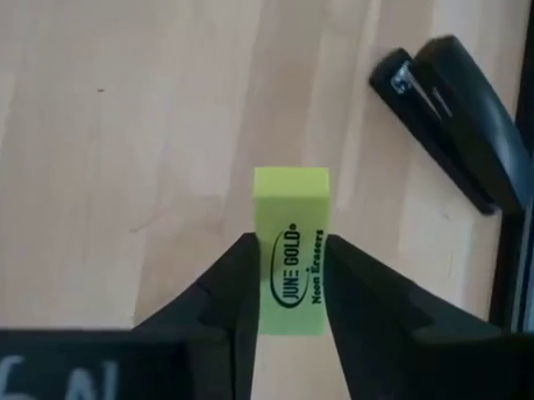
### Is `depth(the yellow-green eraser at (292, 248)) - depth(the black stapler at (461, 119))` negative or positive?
Negative.

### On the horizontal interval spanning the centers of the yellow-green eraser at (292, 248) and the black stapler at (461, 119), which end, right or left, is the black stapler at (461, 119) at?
Right.

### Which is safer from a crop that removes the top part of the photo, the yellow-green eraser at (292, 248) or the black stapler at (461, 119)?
The yellow-green eraser.

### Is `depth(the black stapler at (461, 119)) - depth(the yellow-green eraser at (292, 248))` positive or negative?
Positive.

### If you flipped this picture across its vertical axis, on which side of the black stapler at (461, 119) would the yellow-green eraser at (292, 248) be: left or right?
Right.

